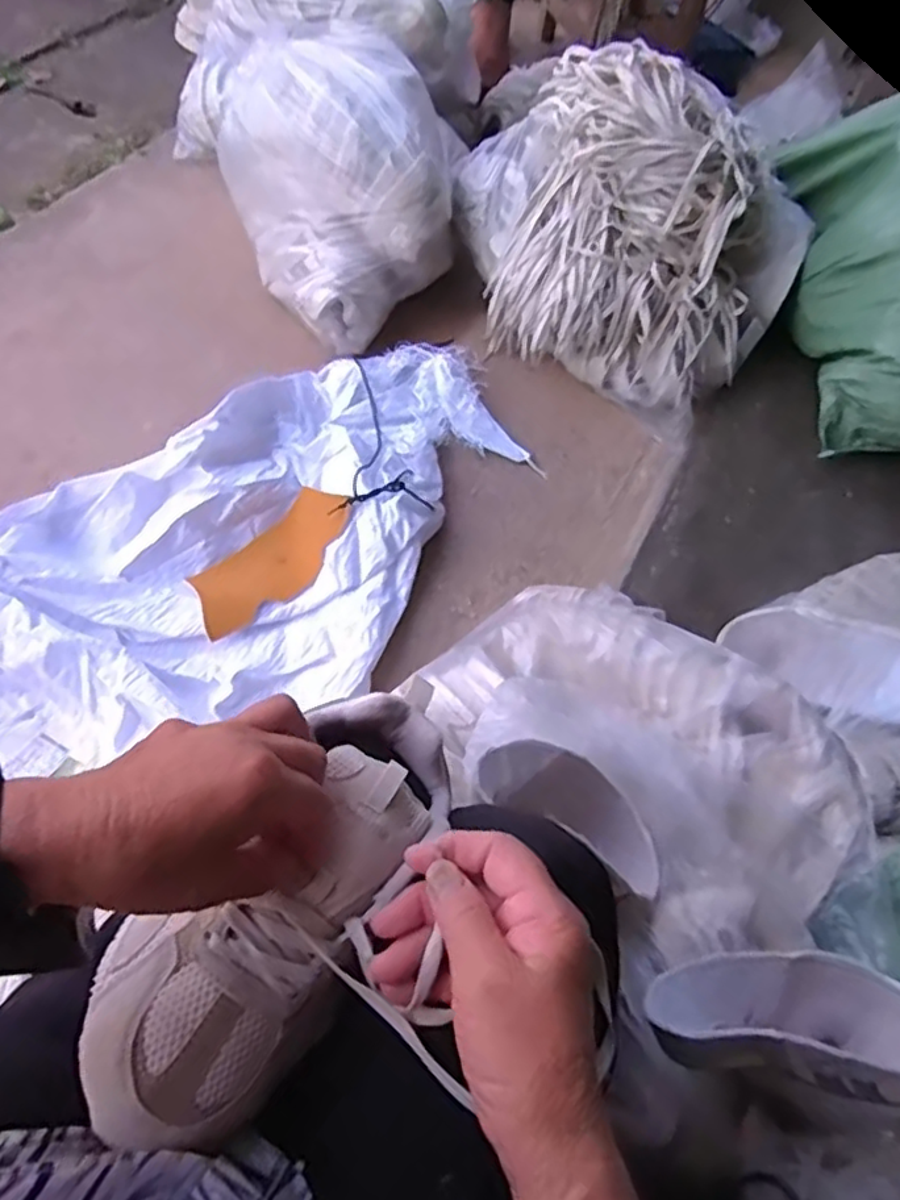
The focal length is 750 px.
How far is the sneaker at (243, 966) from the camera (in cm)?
38.4
